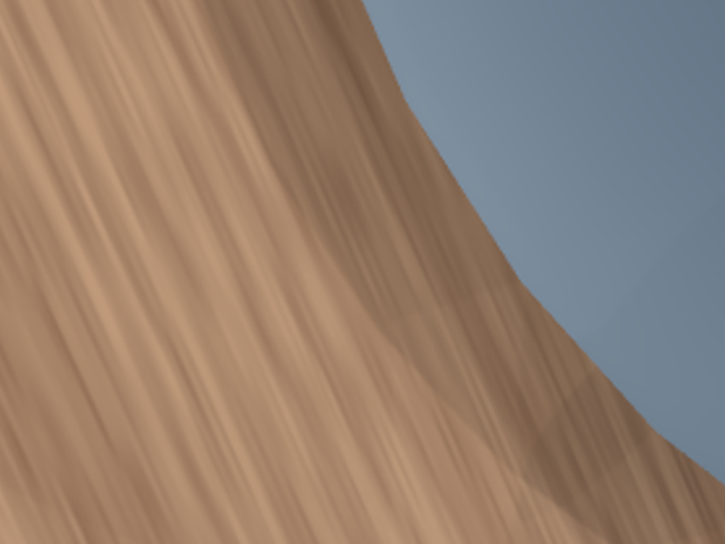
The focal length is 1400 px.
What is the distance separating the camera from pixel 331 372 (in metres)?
0.135

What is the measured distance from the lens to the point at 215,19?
134 millimetres

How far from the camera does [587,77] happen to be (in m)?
0.134

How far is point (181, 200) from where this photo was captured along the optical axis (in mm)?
131

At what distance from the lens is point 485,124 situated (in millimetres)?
127

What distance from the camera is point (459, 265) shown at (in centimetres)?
14.1

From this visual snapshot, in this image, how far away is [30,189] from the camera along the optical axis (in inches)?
4.96
